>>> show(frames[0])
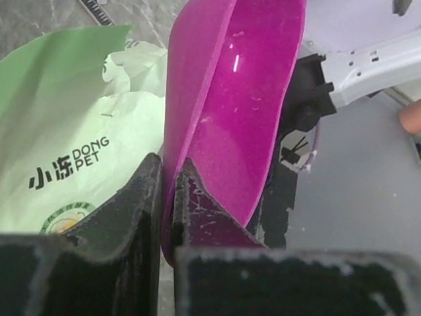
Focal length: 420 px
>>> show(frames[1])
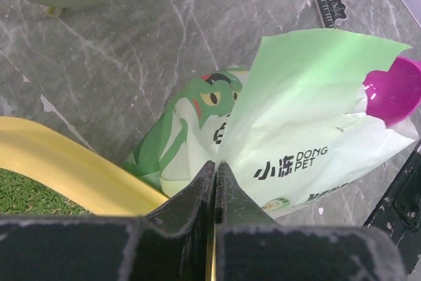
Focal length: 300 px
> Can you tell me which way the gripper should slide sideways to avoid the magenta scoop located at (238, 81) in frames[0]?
left
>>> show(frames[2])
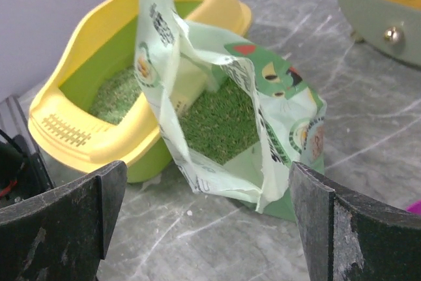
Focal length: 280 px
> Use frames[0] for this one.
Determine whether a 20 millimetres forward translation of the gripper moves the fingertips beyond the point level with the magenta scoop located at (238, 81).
no
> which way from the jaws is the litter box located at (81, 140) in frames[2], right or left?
left
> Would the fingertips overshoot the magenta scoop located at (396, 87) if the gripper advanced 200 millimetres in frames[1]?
yes
